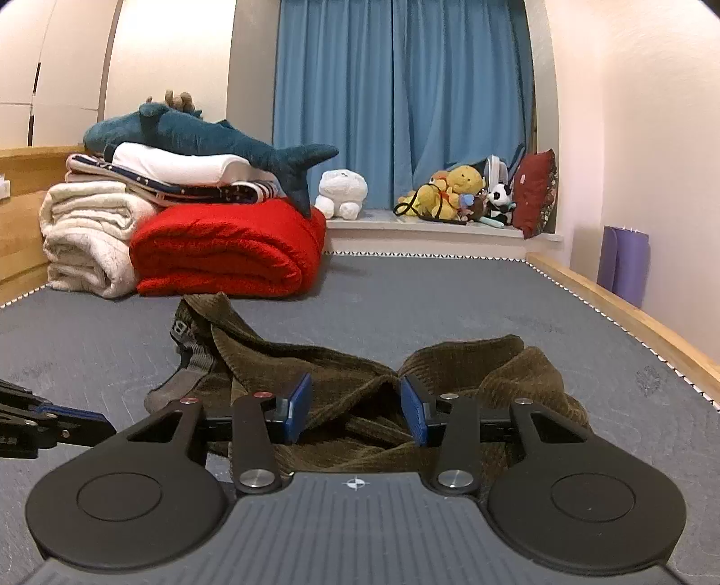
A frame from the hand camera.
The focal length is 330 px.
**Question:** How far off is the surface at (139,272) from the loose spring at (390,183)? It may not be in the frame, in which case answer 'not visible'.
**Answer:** not visible

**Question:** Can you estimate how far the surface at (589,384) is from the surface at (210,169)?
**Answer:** roughly 108.0 cm

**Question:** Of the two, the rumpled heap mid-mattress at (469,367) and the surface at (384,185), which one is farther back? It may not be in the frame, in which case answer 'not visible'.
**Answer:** the surface at (384,185)

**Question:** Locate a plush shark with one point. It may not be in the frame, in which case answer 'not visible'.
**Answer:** (202,139)

